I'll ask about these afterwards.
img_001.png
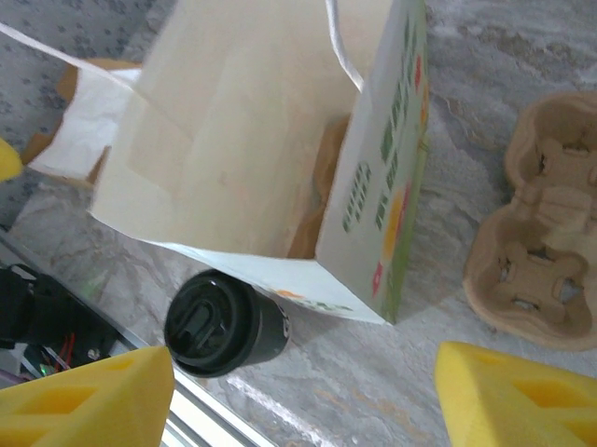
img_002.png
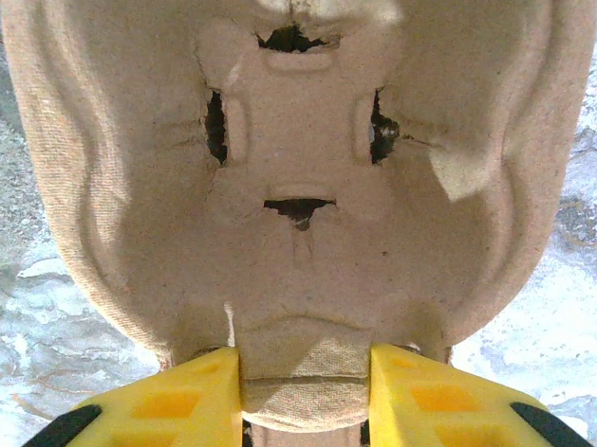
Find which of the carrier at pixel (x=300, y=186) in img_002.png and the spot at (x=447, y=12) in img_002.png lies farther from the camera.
The carrier at pixel (x=300, y=186) in img_002.png
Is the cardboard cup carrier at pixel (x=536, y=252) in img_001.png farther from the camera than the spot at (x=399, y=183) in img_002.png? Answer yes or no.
Yes
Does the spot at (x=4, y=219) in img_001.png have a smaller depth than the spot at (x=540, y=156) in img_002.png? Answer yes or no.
No
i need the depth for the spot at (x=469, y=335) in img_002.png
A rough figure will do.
About 9 cm
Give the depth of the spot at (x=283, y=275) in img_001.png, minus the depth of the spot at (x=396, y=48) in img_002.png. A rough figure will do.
6 cm
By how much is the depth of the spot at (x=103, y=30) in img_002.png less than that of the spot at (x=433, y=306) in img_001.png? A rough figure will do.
28 cm
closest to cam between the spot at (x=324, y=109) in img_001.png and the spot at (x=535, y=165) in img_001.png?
The spot at (x=535, y=165) in img_001.png
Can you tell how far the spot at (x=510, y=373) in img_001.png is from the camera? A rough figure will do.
About 7 cm
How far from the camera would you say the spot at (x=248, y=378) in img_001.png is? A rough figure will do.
About 39 cm
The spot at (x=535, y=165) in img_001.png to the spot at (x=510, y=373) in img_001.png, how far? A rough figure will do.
About 32 cm
